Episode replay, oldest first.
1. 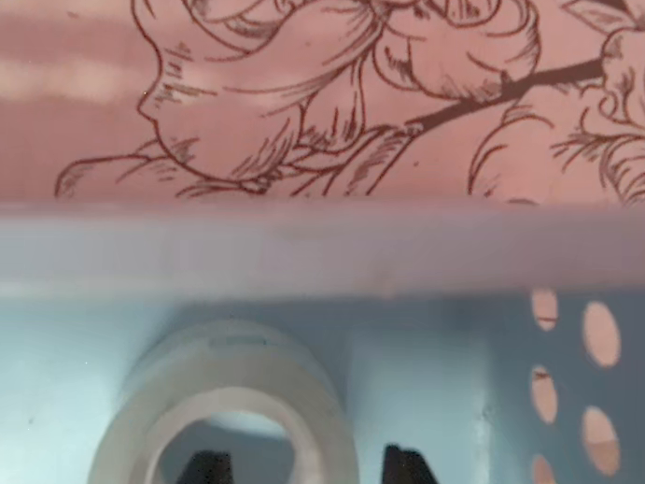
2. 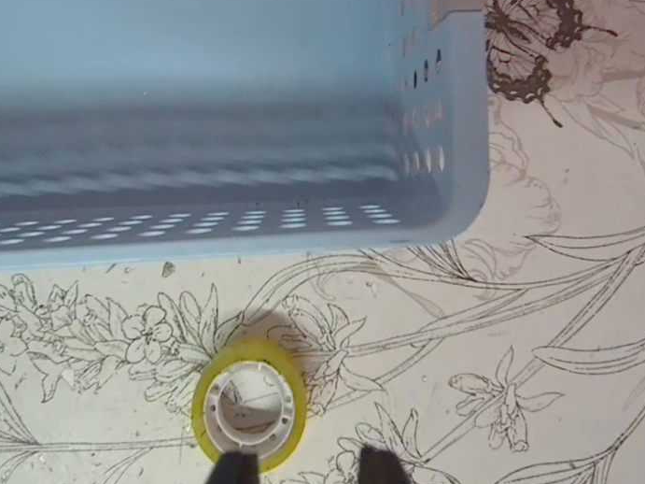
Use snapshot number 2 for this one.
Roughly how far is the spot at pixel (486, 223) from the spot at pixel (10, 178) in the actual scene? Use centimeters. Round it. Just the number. 20
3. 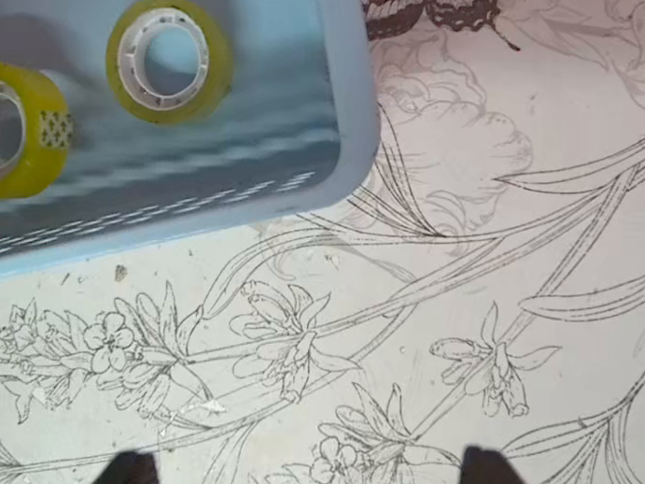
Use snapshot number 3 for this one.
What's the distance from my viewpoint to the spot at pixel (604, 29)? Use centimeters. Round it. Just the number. 23
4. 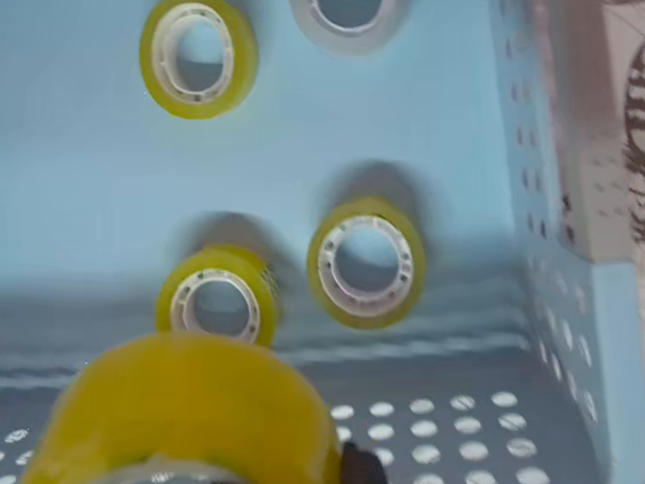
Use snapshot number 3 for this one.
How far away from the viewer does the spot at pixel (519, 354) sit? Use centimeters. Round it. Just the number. 25
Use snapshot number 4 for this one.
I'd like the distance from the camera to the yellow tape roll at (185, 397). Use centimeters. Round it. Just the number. 9
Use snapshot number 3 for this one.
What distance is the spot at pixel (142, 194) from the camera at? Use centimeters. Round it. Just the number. 25
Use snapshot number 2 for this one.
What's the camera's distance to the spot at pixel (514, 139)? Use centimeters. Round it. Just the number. 27
